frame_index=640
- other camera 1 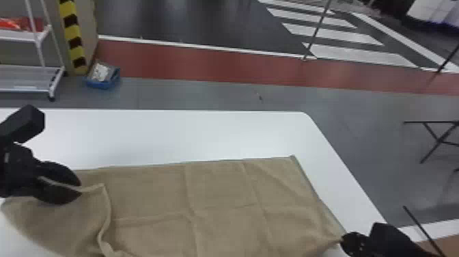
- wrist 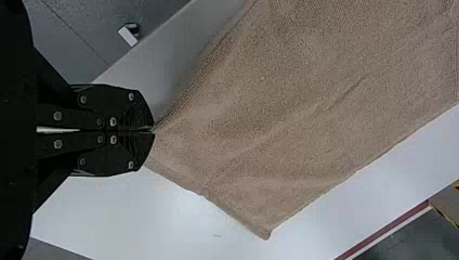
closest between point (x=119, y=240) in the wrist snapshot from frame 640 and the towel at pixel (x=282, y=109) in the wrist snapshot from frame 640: The towel at pixel (x=282, y=109) in the wrist snapshot from frame 640
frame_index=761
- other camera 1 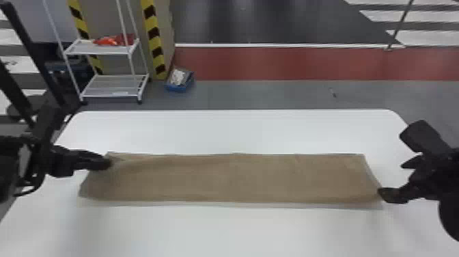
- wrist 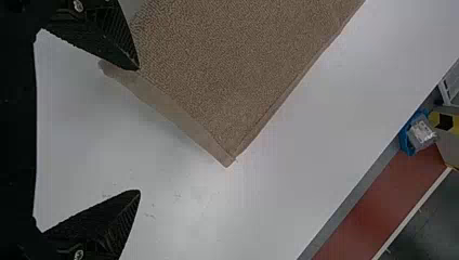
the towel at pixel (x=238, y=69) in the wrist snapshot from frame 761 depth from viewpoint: 23.8 cm
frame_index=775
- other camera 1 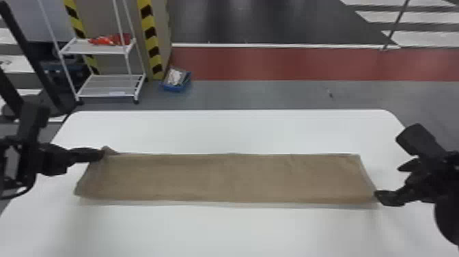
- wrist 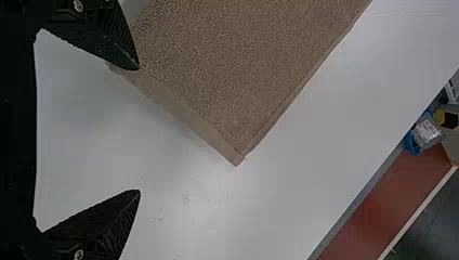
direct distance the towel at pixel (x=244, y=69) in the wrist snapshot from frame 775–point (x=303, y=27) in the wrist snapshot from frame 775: 7.9 cm
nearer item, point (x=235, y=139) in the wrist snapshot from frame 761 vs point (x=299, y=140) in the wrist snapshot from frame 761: Point (x=235, y=139) in the wrist snapshot from frame 761
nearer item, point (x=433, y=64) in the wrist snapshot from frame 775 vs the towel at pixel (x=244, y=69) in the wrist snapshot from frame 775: The towel at pixel (x=244, y=69) in the wrist snapshot from frame 775
